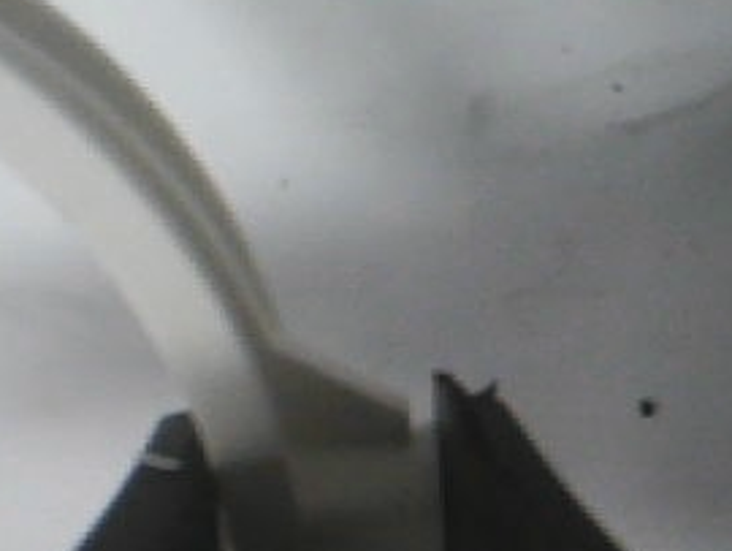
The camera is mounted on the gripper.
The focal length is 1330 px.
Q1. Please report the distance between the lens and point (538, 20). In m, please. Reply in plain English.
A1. From the viewpoint of this photo, point (538, 20) is 0.154 m away.

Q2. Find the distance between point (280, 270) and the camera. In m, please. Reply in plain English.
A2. The depth of point (280, 270) is 0.165 m.

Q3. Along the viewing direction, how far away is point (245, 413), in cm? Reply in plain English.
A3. Relative to the camera, point (245, 413) sits at a depth of 10.3 cm.

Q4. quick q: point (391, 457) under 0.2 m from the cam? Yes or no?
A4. Yes.

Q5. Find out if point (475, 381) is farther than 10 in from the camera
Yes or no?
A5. No.

